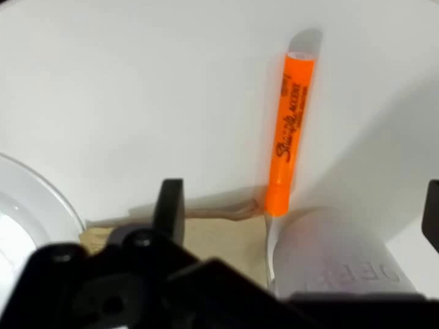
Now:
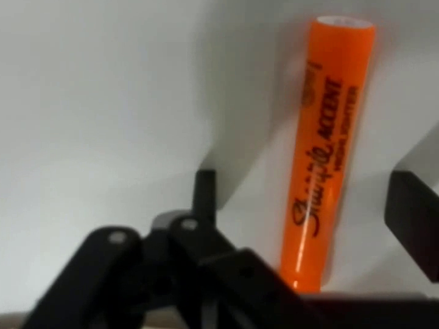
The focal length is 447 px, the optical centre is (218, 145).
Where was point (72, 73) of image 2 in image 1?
[162, 77]
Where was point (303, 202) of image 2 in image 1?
[282, 144]
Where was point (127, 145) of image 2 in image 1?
[188, 114]
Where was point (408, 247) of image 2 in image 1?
on the gripper
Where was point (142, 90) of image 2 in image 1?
[198, 85]
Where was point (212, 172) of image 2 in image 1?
moved
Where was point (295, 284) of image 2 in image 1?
[277, 188]
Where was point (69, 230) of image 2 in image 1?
[151, 164]
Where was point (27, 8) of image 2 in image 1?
[142, 44]
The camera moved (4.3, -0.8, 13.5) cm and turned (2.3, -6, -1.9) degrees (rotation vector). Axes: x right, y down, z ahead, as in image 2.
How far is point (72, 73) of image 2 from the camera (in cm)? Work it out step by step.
Match in image 1: (162, 77)
Lens distortion: small
Corrected for the turn = (162, 77) rotated by (-2.3, 6, 1.9) degrees = (211, 95)
Parallax in x = 211 - 72 = 139 px
Pixels from centre = 211 - 218 = -7 px
Depth = (focal length · move right - pixels from centre · move ahead) / parallax = (447 · 4.3 - (-7) · 13.5) / 139 = (1922.1 - (-94.5)) / 139 = 2016.6 / 139 = 14.5 cm
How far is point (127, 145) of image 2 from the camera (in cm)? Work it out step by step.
Match in image 1: (188, 114)
Lens distortion: small
Corrected for the turn = (188, 114) rotated by (-2.3, 6, 1.9) degrees = (236, 132)
Parallax in x = 236 - 127 = 109 px
Pixels from centre = 236 - 218 = 18 px
Depth = (focal length · move right - pixels from centre · move ahead) / parallax = (447 · 4.3 - 18 · 13.5) / 109 = (1922.1 - 243) / 109 = 1679.1 / 109 = 15.4 cm
